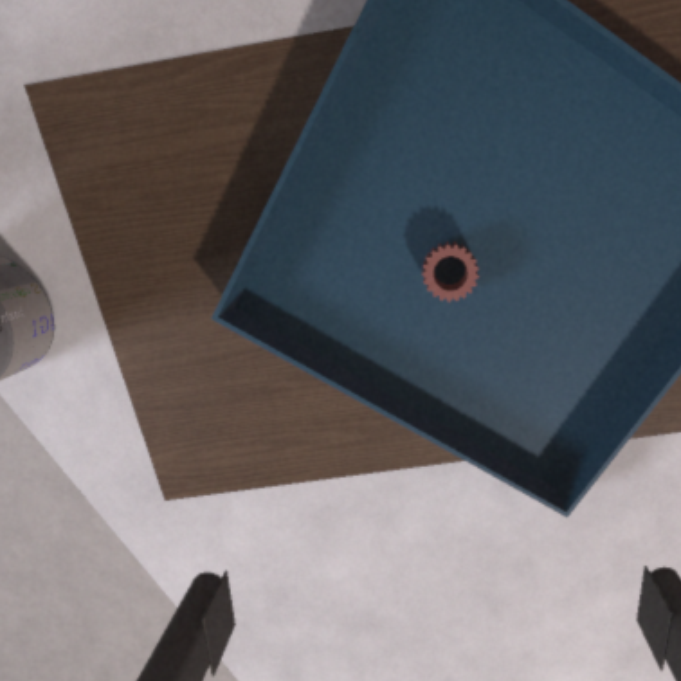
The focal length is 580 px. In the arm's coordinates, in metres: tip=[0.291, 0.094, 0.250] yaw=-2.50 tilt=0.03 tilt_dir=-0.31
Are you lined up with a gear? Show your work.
Gear: at (451, 289)
Where the gripper would land: (434, 360)
Gap right in the image ~ 0.008 m
Gap up in the image ~ 0.041 m
Image right, in the arm's axes = (cos(yaw), sin(yaw)) = (cos(-2.50), sin(-2.50)) = (-0.801, -0.598)
Image up, in the arm's axes = (-sin(yaw), cos(yaw)) = (0.598, -0.801)
Move = gap right * image right + gap up * image up = 0.008 * (-0.801, -0.598) + 0.041 * (0.598, -0.801) = (0.018, -0.038) m
New position = tip + move = (0.291, 0.094) + (0.018, -0.038) = (0.309, 0.056) m
Length of the move = sqrt(0.018**2 + (-0.038)**2) = 0.042 m
Lined up (within 0.02 m)? 0.042 >= 0.02, so no
